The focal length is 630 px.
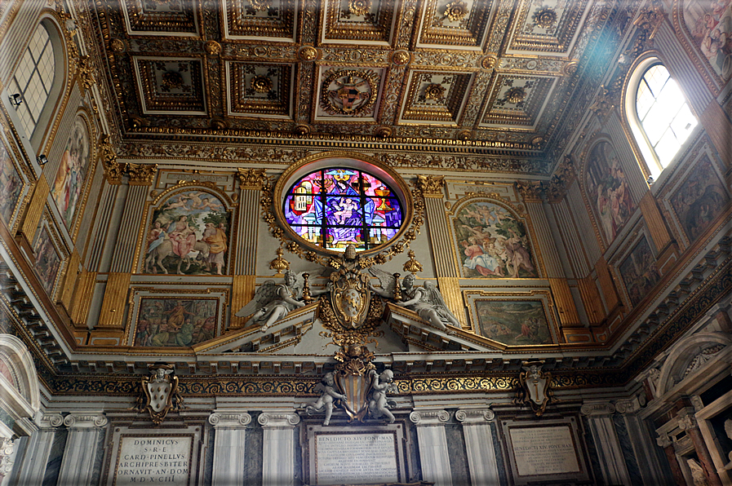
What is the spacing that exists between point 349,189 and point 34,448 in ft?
24.3

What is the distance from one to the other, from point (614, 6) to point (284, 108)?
6.69 meters

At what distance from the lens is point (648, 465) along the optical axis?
9875mm

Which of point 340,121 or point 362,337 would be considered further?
point 340,121

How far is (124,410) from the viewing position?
9641mm

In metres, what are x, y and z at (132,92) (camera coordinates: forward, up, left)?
(12.58, 3.02, 4.68)

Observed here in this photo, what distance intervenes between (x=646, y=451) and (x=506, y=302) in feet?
11.0

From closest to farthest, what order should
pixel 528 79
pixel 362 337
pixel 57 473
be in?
pixel 57 473
pixel 362 337
pixel 528 79

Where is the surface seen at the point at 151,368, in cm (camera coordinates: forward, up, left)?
(981, -196, 336)

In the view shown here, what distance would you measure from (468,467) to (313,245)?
4.87 metres

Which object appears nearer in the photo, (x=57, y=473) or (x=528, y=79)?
(x=57, y=473)

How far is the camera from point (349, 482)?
9.45 meters

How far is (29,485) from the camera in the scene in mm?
8680

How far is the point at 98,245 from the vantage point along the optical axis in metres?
11.4

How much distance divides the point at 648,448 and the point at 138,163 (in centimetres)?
1080

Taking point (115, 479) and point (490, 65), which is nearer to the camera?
point (115, 479)

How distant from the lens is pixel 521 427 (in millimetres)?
10320

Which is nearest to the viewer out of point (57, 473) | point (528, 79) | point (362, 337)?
point (57, 473)

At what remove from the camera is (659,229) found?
985 cm

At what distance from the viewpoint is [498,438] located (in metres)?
10.1

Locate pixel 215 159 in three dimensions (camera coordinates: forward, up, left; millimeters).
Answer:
(13180, 1756, 3153)

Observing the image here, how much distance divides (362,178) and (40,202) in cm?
658

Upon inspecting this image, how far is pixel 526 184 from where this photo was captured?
13.6 metres
